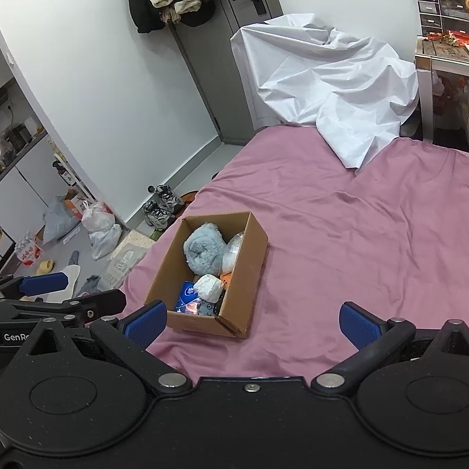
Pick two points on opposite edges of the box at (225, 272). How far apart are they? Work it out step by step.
Actual size ~ 18.5 cm
Edge pixels: (163, 260), (260, 280)
Size in pixels = sqrt((260 - 163)**2 + (280 - 260)**2) = 99 px
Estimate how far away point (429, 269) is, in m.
0.374
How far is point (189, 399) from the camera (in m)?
0.051
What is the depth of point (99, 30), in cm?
97.3
